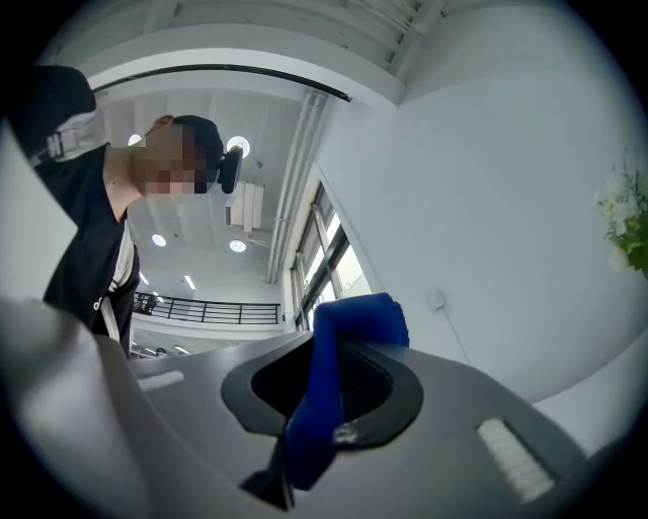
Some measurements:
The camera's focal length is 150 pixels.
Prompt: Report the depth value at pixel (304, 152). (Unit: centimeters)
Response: Roughly 280.4 centimeters from the viewpoint.

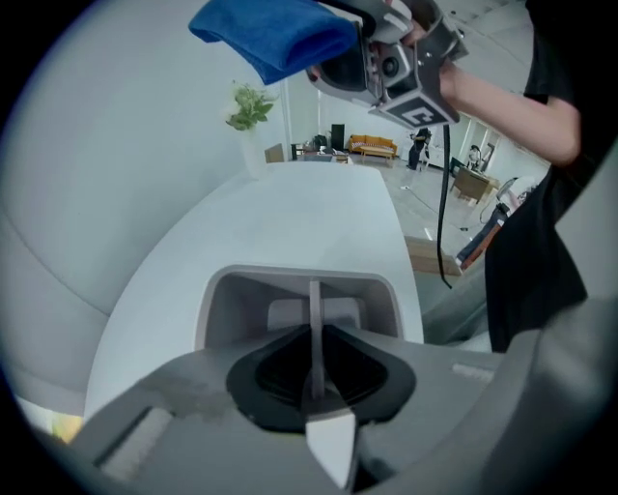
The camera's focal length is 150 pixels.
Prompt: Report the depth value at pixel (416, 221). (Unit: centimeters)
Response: Roughly 169.1 centimeters from the viewpoint.

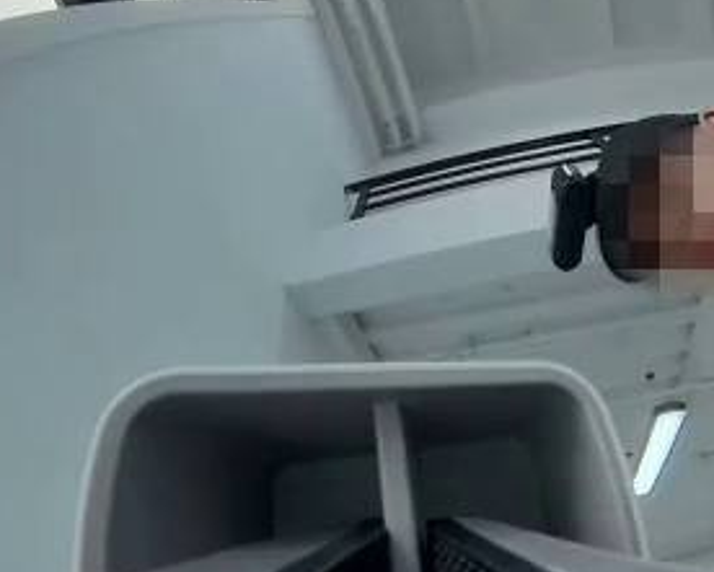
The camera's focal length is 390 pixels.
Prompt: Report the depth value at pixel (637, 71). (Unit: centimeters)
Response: Roughly 271.2 centimeters from the viewpoint.

